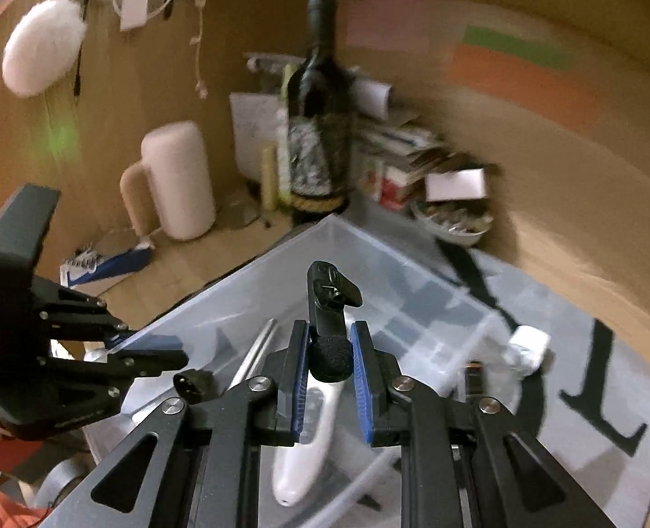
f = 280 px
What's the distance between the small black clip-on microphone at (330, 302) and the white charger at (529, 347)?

205 mm.

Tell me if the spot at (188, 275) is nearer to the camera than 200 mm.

Nope.

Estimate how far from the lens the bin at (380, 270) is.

235 mm.

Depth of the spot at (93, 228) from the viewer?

296 mm.

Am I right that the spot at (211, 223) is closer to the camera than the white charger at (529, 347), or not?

Nope.

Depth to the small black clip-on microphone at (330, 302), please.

129 mm.

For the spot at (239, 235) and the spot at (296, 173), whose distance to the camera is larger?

The spot at (239, 235).

